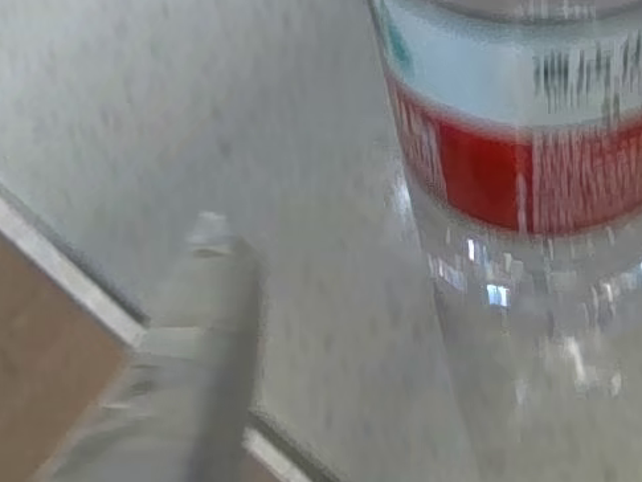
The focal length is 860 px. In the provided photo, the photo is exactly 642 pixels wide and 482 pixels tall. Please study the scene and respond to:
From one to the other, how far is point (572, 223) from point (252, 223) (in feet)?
0.351

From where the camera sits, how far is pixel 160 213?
0.250 meters

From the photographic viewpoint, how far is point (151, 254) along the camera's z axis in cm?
24.5

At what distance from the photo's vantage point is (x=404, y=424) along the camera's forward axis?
0.225 m

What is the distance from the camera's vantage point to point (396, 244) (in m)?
0.244

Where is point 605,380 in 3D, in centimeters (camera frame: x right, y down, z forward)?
(7.5, 3.6, 21.6)

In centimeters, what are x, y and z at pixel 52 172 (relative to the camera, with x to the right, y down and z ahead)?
(-7.8, -2.0, 26.3)

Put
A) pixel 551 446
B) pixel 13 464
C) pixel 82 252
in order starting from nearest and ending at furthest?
1. pixel 551 446
2. pixel 82 252
3. pixel 13 464

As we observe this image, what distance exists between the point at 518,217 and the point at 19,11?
0.205 metres

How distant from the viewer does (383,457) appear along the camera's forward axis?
22.2 centimetres

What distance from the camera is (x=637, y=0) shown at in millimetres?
113

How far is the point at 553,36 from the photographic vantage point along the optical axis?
0.382 ft

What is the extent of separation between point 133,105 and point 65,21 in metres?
0.044

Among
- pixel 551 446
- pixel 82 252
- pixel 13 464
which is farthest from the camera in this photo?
pixel 13 464

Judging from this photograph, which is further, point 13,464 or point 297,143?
point 13,464

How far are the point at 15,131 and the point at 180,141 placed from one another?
54 millimetres

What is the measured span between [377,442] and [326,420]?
1.6cm

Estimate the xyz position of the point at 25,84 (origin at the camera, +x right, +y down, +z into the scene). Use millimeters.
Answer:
(-91, -48, 281)

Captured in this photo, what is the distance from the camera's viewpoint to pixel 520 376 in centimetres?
22.2

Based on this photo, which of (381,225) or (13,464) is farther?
(13,464)

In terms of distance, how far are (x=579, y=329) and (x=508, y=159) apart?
0.309ft

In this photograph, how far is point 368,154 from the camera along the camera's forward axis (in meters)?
0.245

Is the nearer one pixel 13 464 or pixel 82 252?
pixel 82 252
